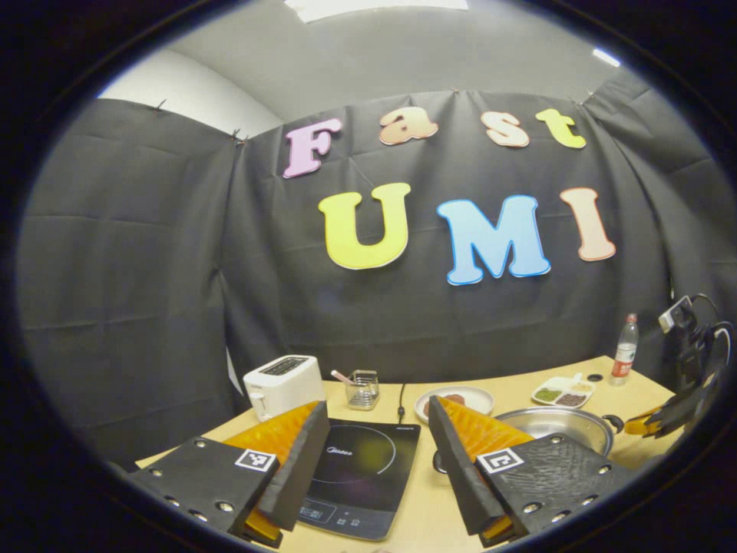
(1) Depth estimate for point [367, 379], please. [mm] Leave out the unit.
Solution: 704
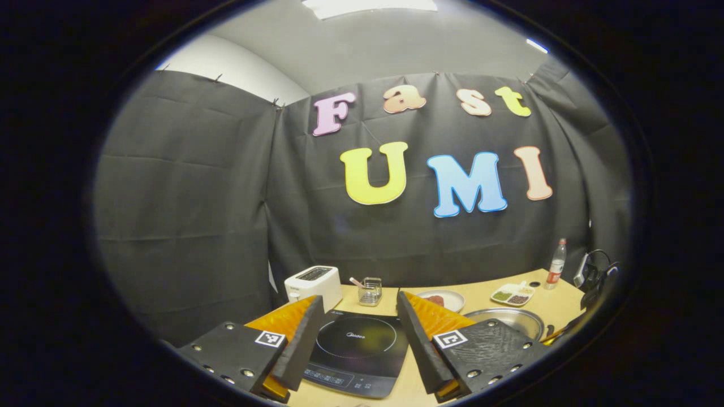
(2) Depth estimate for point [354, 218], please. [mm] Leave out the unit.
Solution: 914
